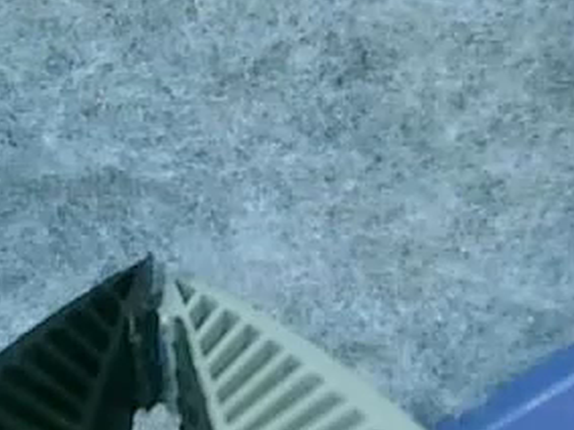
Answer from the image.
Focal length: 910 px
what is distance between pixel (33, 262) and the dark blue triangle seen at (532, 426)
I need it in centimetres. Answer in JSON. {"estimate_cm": 7.9}
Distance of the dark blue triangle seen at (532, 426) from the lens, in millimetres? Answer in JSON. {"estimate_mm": 140}
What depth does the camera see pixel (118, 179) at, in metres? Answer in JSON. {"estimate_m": 0.138}
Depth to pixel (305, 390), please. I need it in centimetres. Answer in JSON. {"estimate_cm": 9.7}
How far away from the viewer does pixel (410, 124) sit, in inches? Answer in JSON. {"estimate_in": 5.3}
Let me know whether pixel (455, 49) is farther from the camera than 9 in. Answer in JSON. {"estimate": false}
